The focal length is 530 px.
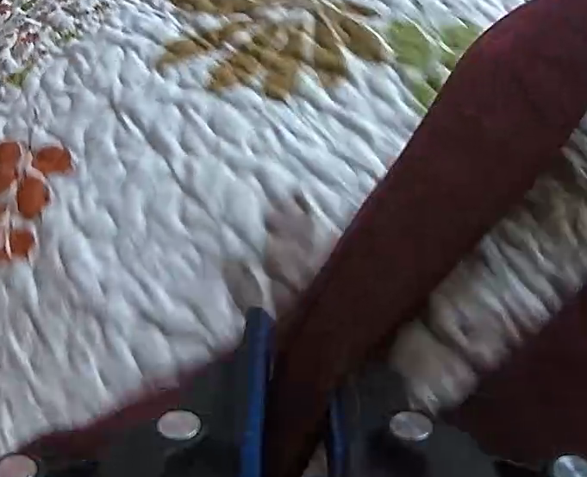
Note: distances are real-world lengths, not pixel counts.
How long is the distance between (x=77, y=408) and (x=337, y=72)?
0.21m

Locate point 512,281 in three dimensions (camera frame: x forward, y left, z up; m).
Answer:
(0.218, -0.095, -0.020)

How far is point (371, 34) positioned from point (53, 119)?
0.632 feet

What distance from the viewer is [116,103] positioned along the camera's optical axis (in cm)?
28.3

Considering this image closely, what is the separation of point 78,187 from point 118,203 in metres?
0.03

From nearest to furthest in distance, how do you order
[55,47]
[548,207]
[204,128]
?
1. [548,207]
2. [204,128]
3. [55,47]

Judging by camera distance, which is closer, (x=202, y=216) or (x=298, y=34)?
(x=202, y=216)

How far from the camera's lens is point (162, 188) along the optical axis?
0.26 meters

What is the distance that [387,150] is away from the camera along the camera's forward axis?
0.828ft

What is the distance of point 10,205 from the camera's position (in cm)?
26.1

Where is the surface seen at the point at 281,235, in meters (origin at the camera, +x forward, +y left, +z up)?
(0.238, 0.005, 0.002)

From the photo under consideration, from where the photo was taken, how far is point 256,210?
0.801ft

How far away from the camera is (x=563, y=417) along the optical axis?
18.6cm

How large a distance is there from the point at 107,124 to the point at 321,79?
12.1 centimetres

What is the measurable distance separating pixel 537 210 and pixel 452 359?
0.271 feet

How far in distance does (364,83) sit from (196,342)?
0.16m

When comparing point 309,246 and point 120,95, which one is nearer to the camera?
point 309,246

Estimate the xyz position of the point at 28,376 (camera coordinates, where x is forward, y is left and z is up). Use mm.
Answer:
(218, 122, -66)

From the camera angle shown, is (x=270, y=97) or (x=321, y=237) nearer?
(x=321, y=237)

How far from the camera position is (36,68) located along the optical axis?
305 millimetres

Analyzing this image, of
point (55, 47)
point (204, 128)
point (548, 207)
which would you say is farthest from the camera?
point (55, 47)

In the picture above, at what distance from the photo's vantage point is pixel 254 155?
25.8 cm

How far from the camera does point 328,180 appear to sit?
24.8 centimetres
